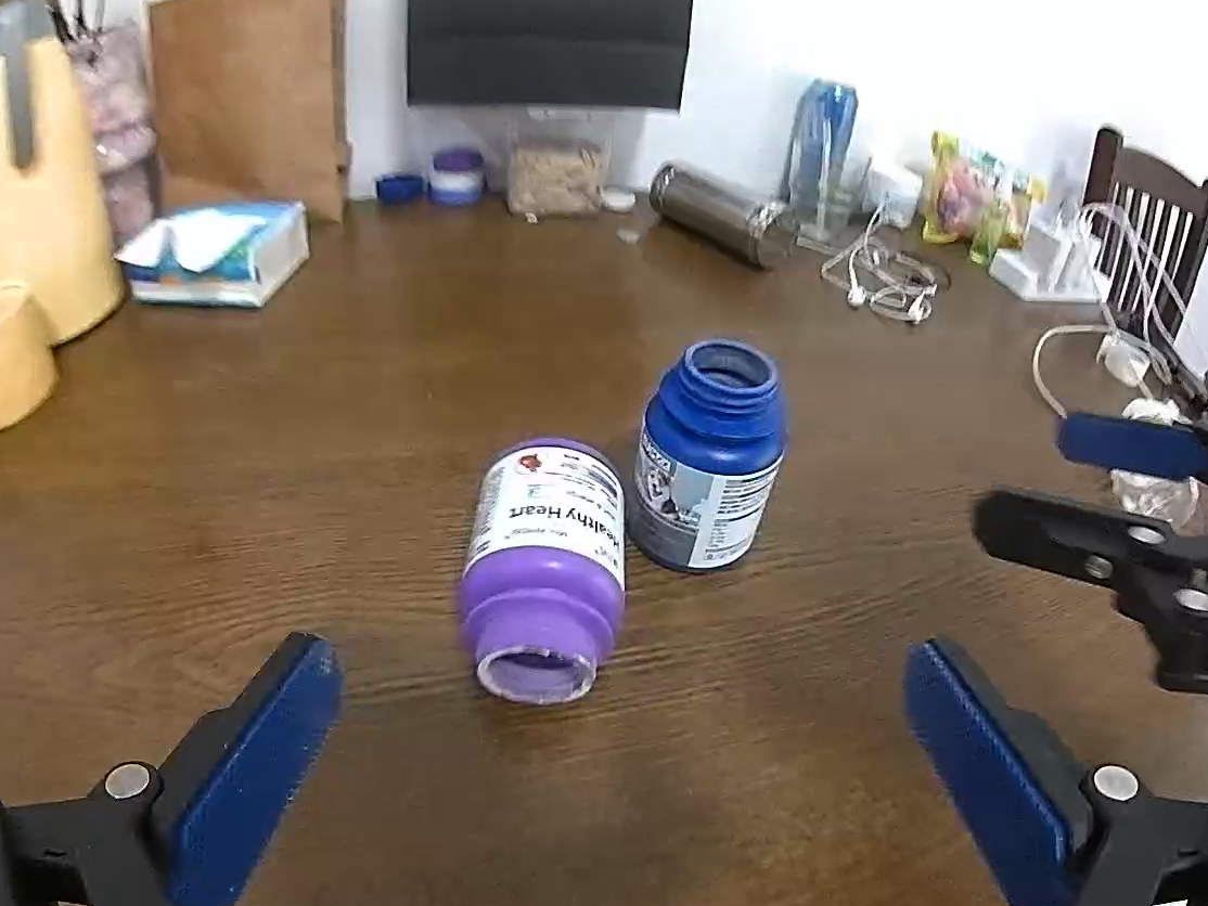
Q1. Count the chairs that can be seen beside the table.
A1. One

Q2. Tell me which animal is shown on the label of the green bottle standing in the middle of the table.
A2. The bottle standing there is blue, not green, and its label appears to show a dog.

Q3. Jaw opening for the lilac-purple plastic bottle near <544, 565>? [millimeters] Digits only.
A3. 57

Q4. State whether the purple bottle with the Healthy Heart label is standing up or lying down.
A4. Lying down

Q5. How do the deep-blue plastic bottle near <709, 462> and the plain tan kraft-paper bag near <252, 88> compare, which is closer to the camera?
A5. deep-blue plastic bottle

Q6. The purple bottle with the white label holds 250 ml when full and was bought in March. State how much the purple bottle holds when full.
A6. 250 ml

